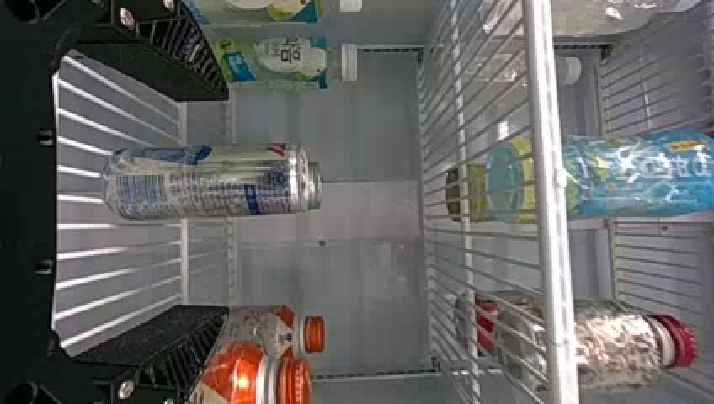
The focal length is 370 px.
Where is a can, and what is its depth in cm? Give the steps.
Position in the image: (239, 180)
Edges: (205, 147), (208, 216)
Size in the image = √((208 - 205)² + (216 - 147)²) = 69 px
Physical size ≈ 4.8 cm
Distance from the camera = focal length × physical size / size in the image = 370 × 4.8 / 69 = 25.7 cm
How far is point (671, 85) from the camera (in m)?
0.451
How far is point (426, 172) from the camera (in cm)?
52.0
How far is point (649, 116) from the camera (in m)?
0.469
